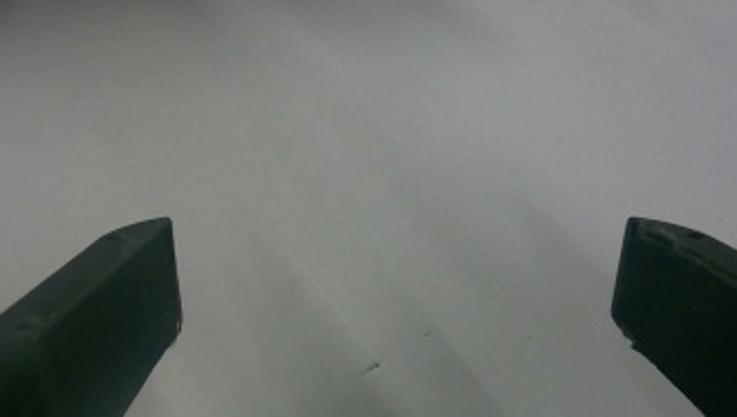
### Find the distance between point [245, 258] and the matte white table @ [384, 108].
76mm

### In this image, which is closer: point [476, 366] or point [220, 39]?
Point [476, 366]

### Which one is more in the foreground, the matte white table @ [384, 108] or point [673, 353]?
Point [673, 353]

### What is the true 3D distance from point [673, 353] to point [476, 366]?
67mm

